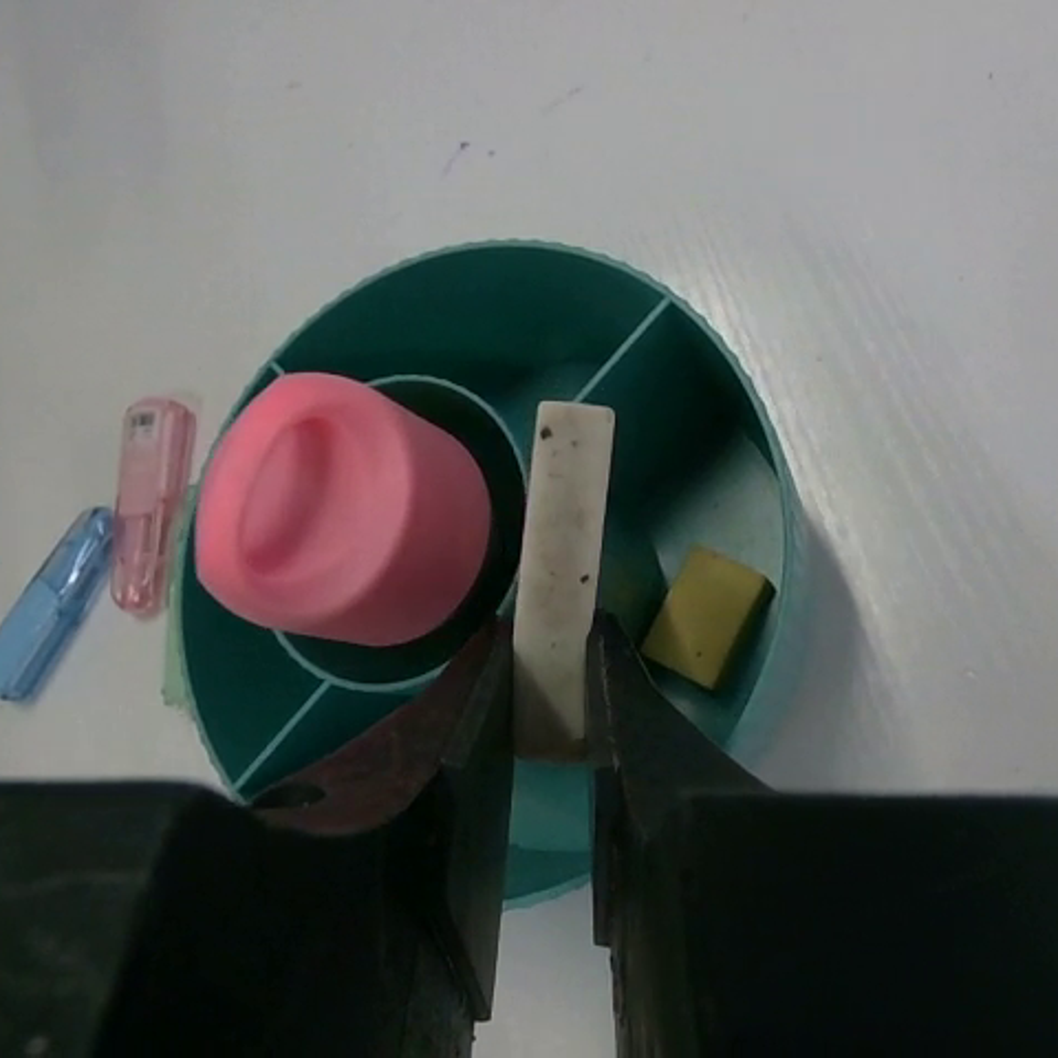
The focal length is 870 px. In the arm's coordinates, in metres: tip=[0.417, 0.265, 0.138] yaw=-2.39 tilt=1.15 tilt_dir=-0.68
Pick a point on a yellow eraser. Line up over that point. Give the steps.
Yellow eraser: pixel (715, 600)
Where the gripper would land: (687, 683)
Gap right in the image ≈ 0.016 m
Gap up in the image ≈ 0.018 m
Image right, in the arm's axes = (cos(yaw), sin(yaw)) = (cos(-2.39), sin(-2.39)) = (-0.731, -0.683)
Image up, in the arm's axes = (-sin(yaw), cos(yaw)) = (0.683, -0.731)
Move = gap right × image right + gap up × image up = 0.016 × (-0.731, -0.683) + 0.018 × (0.683, -0.731) = (0.001, -0.024) m
Target = tip + move = (0.417, 0.265) + (0.001, -0.024) = (0.418, 0.241) m
Distance to move = √(0.001² + (-0.024)²) = 0.024 m
Lined up already (within 0.02 m)? 0.024 ≥ 0.02, so no
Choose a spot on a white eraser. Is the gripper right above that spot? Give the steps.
White eraser: pixel (569, 479)
Where the gripper would land: (687, 683)
Gap right in the image ≈ 0.010 m (measured parallel to the ground, though from here the point appears left of the landing spot)
Gap up in the image ≈ 0.021 m
Image right, in the arm's axes = (cos(yaw), sin(yaw)) = (cos(-2.39), sin(-2.39)) = (-0.731, -0.683)
Image up, in the arm's axes = (-sin(yaw), cos(yaw)) = (0.683, -0.731)
Move = gap right × image right + gap up × image up = 0.010 × (-0.731, -0.683) + 0.021 × (0.683, -0.731) = (0.007, -0.022) m
Target = tip + move = (0.417, 0.265) + (0.007, -0.022) = (0.424, 0.243) m
Distance to move = √(0.007² + (-0.022)²) = 0.023 m
Lined up (within 0.02 m)? 0.023 ≥ 0.02, so no
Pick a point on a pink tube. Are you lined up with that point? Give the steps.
Pink tube: pixel (342, 516)
Where the gripper would land: (687, 683)
Gap right in the image ≈ -0.022 m
Gap up in the image ≈ 0.015 m
Image right, in the arm's axes = (cos(yaw), sin(yaw)) = (cos(-2.39), sin(-2.39)) = (-0.731, -0.683)
Image up, in the arm's axes = (-sin(yaw), cos(yaw)) = (0.683, -0.731)
Move = gap right × image right + gap up × image up = -0.022 × (-0.731, -0.683) + 0.015 × (0.683, -0.731) = (0.026, 0.004) m
Target = tip + move = (0.417, 0.265) + (0.026, 0.004) = (0.443, 0.269) m
Distance to move = √(0.026² + 0.004²) = 0.026 m
Lined up (within 0.02 m)? 0.026 ≥ 0.02, so no
